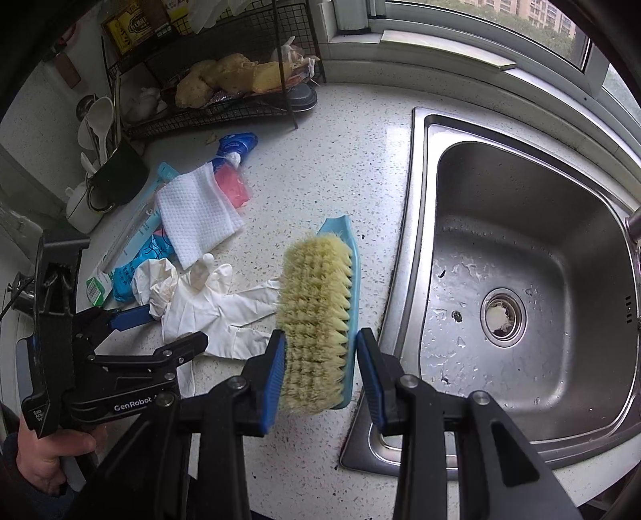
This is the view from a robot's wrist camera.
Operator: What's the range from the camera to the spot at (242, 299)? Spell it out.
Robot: twenty centimetres
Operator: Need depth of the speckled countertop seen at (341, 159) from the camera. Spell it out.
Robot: twenty-five centimetres
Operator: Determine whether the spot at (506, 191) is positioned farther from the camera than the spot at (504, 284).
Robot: no
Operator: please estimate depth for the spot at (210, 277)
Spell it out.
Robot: twenty centimetres
